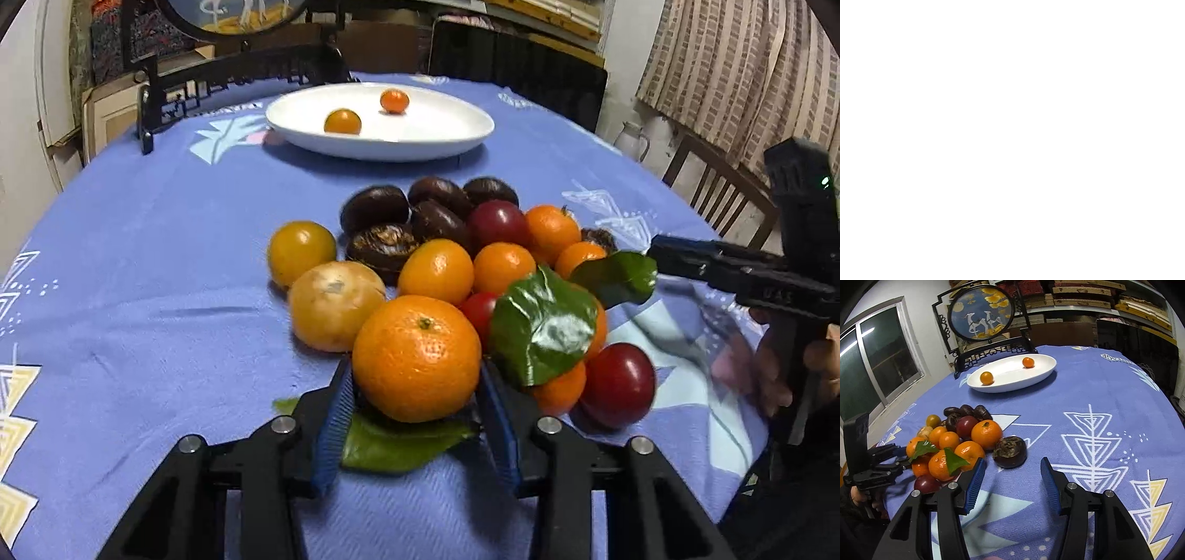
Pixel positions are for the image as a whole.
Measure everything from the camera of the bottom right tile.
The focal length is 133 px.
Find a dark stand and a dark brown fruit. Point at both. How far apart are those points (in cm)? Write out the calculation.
Dark stand: pixel (982, 321), depth ≈ 44.5 cm
Dark brown fruit: pixel (1010, 452), depth ≈ 15.2 cm
Offset in the image plane ≈ 52.4 cm
Depth offset = 44.5 - 15.2 = 29.3 cm
Distance = √(offset in the image plane² + depth offset²) = √(52.4² + 29.3²) = 60.0 cm
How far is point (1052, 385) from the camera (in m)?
0.288
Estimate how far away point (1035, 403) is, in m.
0.251
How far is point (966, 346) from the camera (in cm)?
136.7
